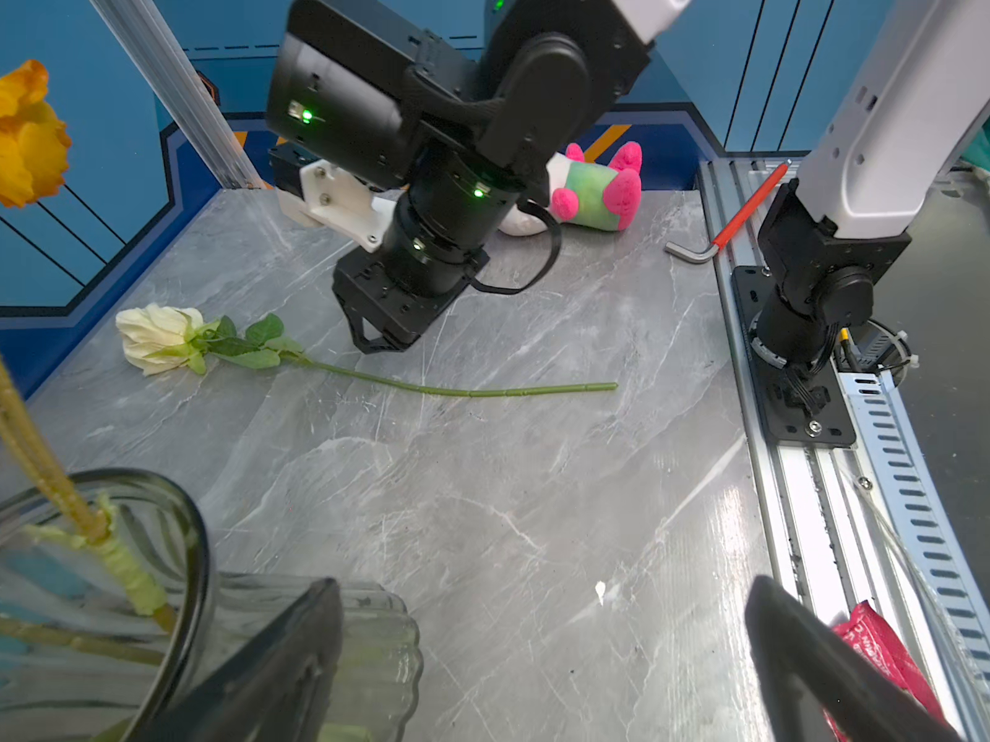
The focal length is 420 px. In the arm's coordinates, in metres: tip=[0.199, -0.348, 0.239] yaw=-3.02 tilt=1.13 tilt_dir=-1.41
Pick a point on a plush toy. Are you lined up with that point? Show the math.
Plush toy: at (595, 191)
Going straight down, the gripper lands at: (569, 673)
Error right in the image ≈ 0.050 m
Error up in the image ≈ 0.413 m
Image right, in the arm's axes = (cos(yaw), sin(yaw)) = (cos(-3.02), sin(-3.02)) = (-0.993, -0.121)
Image up, in the arm's axes = (-sin(yaw), cos(yaw)) = (0.121, -0.993)
Move = error right · image right + error up · image up = 0.050 · (-0.993, -0.121) + 0.413 · (0.121, -0.993) = (0.000, -0.416) m
New position = tip + move = (0.199, -0.348) + (0.000, -0.416) = (0.199, -0.764) m
Length of the move = √(0.000² + (-0.416)²) = 0.416 m
Lined up (within 0.02 m)? 0.416 ≥ 0.02, so no
